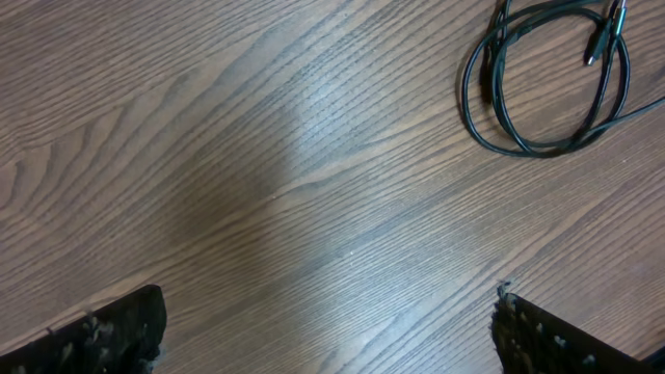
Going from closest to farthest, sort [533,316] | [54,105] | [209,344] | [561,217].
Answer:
1. [533,316]
2. [54,105]
3. [209,344]
4. [561,217]

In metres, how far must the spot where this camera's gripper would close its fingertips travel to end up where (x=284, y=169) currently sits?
0.208

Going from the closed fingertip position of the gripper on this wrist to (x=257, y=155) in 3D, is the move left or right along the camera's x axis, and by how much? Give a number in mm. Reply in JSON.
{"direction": "left", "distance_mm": 64}

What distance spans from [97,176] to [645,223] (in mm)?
526

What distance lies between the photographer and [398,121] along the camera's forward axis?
0.979 feet

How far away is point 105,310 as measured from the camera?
0.244ft

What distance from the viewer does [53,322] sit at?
0.288 metres

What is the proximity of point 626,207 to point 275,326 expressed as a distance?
371 millimetres

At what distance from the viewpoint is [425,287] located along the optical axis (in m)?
0.328

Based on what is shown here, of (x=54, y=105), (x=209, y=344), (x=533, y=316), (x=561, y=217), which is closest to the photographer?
(x=533, y=316)

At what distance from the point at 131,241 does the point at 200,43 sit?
0.175 meters

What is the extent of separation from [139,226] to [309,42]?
0.692ft

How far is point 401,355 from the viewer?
1.107 feet

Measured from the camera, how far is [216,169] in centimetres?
28.6

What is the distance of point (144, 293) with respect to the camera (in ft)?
0.282

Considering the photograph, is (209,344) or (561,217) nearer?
(209,344)

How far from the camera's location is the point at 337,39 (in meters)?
0.281

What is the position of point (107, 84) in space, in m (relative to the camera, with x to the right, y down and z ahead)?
(-0.179, -0.081, 0.264)

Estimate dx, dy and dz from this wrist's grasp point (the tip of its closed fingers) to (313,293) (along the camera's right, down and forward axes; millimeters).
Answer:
(-18, 65, 219)

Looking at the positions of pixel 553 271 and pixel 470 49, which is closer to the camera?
pixel 470 49

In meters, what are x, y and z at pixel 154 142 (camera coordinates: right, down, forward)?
(-0.147, -0.037, 0.276)

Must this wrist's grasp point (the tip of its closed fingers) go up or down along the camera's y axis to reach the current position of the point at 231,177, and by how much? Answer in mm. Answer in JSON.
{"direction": "up", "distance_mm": 43}

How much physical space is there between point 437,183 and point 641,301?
0.276 metres

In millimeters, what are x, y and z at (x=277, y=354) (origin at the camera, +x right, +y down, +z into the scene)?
(-53, 159, 320)

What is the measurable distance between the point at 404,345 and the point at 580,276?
19.8cm

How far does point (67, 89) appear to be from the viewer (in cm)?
26.1

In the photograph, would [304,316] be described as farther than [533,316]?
Yes
